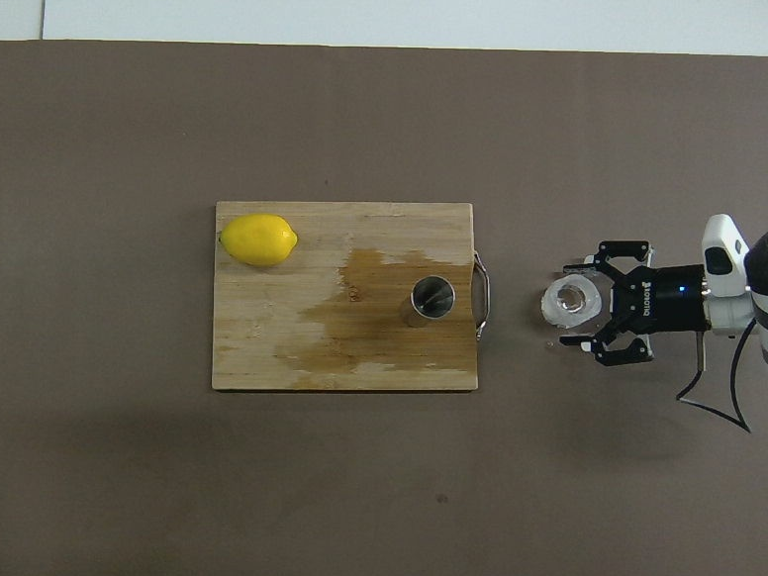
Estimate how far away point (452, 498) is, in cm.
85.3
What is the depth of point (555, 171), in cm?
90.9
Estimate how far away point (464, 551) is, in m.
0.846
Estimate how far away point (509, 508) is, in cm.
85.2
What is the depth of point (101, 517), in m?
0.845
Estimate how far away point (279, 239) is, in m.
0.816
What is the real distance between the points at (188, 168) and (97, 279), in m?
0.188
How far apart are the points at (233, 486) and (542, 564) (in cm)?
39.8
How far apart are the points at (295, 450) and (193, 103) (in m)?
0.486
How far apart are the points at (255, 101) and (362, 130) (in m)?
0.151
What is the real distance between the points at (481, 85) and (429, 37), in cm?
10.0
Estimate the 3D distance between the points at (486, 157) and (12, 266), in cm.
64.4
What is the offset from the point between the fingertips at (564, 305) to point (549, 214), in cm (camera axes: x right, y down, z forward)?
-0.9, -12.1, 3.0
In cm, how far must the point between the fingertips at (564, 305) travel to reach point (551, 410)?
13.5
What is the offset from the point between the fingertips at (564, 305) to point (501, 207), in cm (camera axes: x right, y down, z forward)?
-7.3, -13.0, 3.0
